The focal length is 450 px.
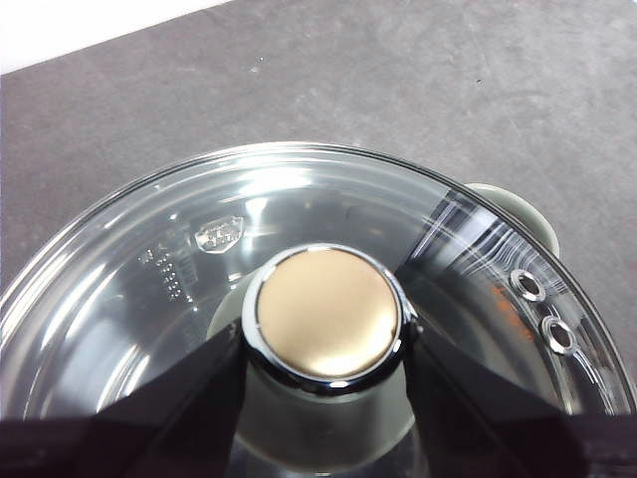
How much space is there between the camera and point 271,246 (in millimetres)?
220

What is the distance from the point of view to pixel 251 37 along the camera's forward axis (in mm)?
526

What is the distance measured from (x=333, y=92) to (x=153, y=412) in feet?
1.48

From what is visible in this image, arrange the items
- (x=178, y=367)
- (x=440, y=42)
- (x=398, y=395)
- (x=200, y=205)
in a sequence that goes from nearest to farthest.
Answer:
(x=178, y=367)
(x=398, y=395)
(x=200, y=205)
(x=440, y=42)

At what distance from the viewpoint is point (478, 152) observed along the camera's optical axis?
17.96 inches

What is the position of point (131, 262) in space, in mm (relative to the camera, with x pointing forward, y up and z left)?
(201, -10, 86)

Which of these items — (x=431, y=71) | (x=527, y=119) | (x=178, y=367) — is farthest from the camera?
(x=431, y=71)

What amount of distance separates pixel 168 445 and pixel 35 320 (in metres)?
0.13

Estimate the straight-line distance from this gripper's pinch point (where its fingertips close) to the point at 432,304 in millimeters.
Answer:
96

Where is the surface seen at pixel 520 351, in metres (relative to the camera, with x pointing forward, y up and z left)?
(0.195, -0.048, -0.083)

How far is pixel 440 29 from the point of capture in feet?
1.89

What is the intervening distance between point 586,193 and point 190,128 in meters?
0.38

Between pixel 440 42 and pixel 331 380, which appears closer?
pixel 331 380

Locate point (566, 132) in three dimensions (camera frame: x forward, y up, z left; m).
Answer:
(0.483, 0.113, -0.256)

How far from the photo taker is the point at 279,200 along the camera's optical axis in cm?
22.5

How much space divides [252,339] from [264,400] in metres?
0.02

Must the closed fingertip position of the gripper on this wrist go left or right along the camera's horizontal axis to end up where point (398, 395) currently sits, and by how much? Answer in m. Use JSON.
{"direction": "right", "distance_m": 0.020}

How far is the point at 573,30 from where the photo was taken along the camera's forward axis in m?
0.61

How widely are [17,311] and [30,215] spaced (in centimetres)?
23.3

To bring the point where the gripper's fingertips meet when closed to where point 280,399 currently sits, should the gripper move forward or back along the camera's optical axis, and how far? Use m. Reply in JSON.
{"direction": "back", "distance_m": 0.018}

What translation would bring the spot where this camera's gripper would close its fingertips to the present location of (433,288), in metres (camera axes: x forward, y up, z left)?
(0.083, 0.004, -0.051)

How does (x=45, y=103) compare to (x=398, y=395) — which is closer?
(x=398, y=395)

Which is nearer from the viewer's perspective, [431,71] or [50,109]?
[50,109]

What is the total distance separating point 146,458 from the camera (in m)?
0.07

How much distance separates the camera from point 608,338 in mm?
183

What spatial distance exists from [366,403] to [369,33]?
532 millimetres

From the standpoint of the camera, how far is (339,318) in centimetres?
11.4
